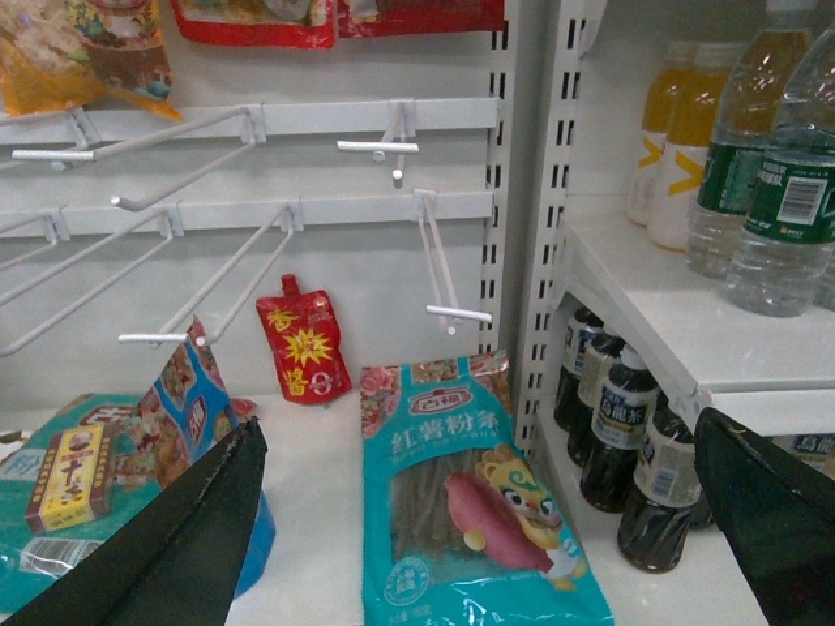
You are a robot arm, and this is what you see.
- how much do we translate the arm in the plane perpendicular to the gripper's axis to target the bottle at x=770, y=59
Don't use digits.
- Two hundred forty-six millimetres right, forty-six millimetres up.
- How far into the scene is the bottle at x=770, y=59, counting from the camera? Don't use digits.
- Three hundred eighty-three millimetres.
